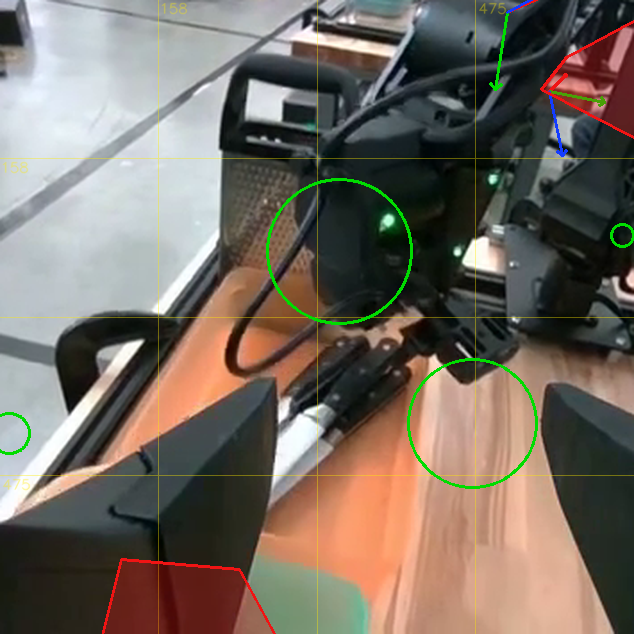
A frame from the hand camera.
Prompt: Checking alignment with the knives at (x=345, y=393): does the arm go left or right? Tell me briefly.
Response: Aligning the TCP with the knives at (x=345, y=393) requires a shift to the left.

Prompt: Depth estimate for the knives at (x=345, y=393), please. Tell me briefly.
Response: The camera is separated from the knives at (x=345, y=393) by 19.3 in.

